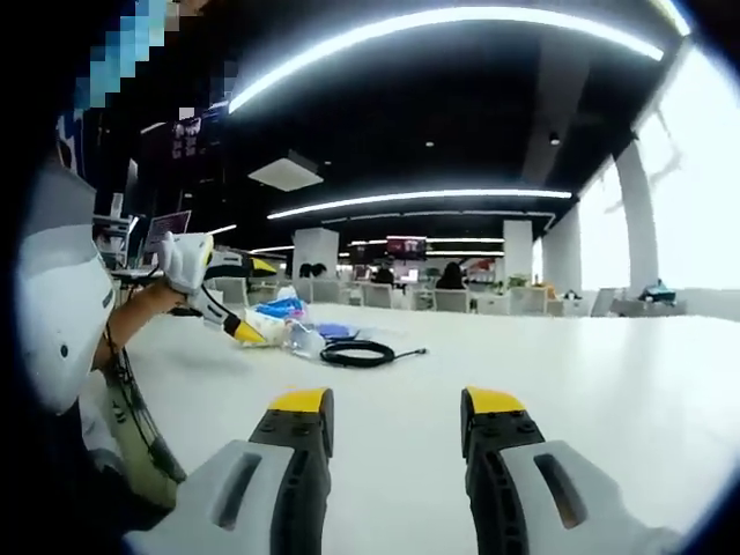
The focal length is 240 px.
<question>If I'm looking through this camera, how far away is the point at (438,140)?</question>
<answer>9.8 ft</answer>
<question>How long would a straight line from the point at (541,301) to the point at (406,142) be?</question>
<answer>9.1 ft</answer>
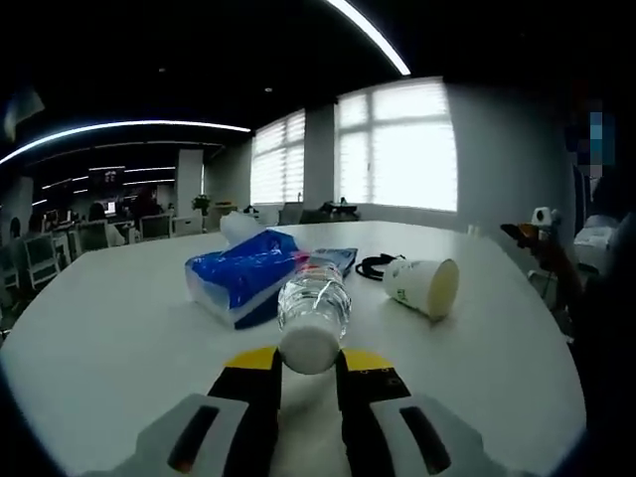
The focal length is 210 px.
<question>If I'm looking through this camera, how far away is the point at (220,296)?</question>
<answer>0.7 ft</answer>
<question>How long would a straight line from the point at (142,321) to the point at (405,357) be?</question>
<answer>0.9 ft</answer>
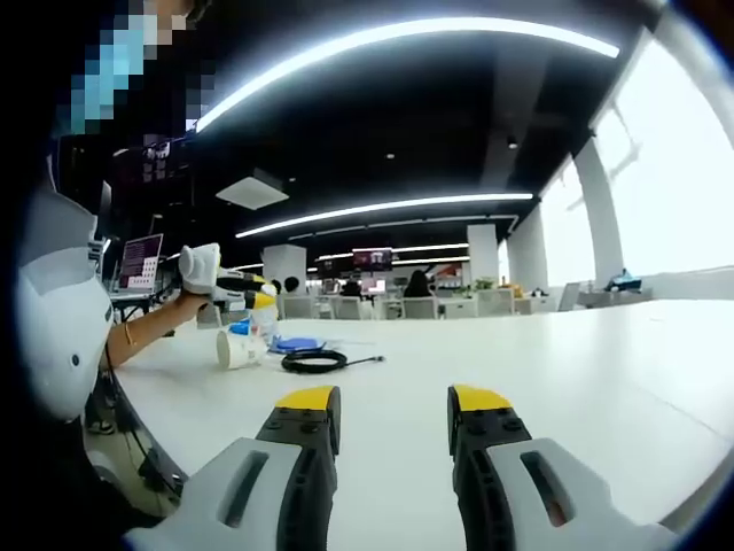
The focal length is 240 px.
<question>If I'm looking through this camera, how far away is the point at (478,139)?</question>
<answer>9.2 ft</answer>
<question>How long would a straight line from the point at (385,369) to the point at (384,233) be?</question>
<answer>16.3 ft</answer>
